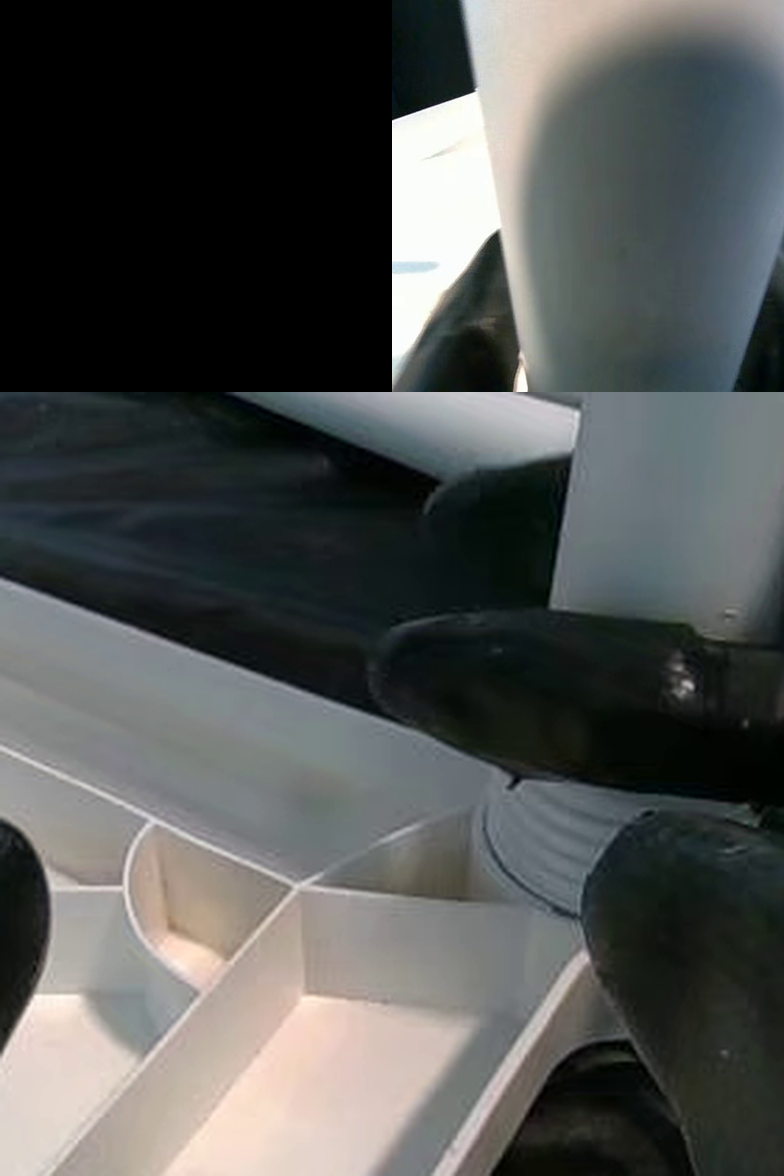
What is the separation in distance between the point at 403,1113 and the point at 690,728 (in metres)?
0.094

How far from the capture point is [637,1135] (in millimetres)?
224

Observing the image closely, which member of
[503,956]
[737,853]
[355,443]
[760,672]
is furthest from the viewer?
[355,443]

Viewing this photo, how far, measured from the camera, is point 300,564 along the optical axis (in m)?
0.382

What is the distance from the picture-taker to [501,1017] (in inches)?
8.92

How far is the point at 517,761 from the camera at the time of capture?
0.173 metres

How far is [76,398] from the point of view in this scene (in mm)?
472

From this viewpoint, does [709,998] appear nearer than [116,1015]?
Yes

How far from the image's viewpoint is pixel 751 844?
9.0 centimetres

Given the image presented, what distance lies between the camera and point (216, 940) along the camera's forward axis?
242 mm

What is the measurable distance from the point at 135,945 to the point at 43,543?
0.209m

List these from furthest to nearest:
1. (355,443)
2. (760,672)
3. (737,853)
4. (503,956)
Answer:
1. (355,443)
2. (503,956)
3. (760,672)
4. (737,853)

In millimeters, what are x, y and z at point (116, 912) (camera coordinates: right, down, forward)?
(-57, 27, 232)

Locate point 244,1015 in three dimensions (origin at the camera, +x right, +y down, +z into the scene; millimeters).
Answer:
(-29, 45, 217)

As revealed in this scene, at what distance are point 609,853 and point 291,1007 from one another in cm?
13.4

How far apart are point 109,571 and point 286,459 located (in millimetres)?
97

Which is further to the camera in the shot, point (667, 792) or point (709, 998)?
point (667, 792)

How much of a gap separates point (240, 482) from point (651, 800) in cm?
27.7

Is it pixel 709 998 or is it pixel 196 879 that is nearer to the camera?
pixel 709 998

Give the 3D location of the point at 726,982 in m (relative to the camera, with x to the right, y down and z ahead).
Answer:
(0.024, 0.014, 0.087)

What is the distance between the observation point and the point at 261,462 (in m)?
0.431

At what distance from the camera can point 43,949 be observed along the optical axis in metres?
0.102

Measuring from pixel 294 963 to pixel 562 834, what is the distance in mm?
60
